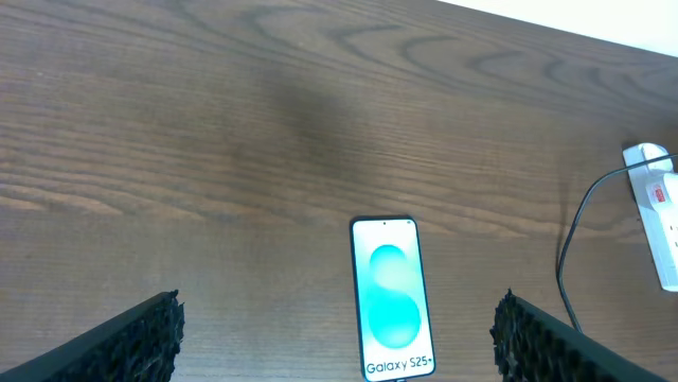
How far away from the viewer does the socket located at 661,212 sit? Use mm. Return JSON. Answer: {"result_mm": 460}
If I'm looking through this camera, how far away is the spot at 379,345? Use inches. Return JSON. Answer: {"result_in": 13.1}
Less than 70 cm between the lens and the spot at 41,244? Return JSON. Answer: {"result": true}
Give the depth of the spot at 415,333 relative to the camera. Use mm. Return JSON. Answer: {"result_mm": 345}
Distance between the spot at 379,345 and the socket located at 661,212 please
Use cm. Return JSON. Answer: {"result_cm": 43.2}
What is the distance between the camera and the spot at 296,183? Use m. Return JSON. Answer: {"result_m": 0.367}
